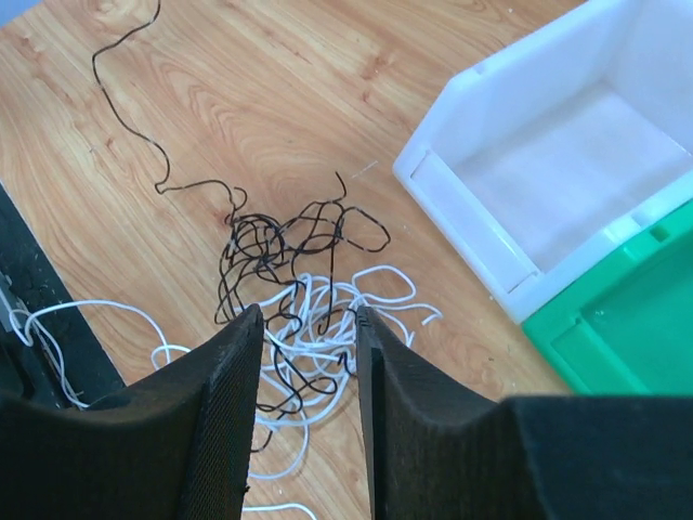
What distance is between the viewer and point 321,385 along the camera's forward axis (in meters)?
0.273

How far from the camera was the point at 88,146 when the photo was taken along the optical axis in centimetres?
36.8

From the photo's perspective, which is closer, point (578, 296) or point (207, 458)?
point (207, 458)

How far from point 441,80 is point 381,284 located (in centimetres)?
16.9

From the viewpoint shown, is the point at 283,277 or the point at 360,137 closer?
the point at 283,277

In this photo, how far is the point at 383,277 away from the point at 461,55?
192mm

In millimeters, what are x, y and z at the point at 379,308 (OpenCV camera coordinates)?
(20, 30, 288)

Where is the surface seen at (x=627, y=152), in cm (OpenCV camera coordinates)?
(18.4, -7.1, 30.9)

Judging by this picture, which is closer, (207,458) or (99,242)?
(207,458)

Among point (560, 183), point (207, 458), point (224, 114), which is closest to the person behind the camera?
point (207, 458)

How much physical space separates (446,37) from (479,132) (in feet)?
0.396

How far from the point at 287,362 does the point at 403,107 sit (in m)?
0.203

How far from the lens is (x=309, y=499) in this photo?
25.0cm

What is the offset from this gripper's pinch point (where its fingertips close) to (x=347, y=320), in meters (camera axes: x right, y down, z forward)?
(0.012, 0.018, 0.138)

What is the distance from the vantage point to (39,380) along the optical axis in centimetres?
29.3

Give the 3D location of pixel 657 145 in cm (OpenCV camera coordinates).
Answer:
(20.3, -7.5, 30.9)

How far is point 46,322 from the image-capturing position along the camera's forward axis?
33.0 cm

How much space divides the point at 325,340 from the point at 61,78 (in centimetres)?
34.4

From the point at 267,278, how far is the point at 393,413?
24.4 centimetres

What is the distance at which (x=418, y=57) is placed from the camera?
1.195 ft

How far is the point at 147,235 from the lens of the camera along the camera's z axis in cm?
32.8

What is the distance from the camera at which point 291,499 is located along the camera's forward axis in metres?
0.251

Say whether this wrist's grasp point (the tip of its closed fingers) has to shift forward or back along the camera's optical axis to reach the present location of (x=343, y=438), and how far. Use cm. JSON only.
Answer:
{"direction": "forward", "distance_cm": 11.1}

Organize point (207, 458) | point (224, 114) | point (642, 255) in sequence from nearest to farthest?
point (207, 458) → point (642, 255) → point (224, 114)

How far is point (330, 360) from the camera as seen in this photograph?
0.912 feet

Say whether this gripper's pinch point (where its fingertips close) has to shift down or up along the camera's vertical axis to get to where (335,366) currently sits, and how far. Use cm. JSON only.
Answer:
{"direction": "down", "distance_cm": 4.4}

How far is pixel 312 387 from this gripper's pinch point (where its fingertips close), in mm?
136
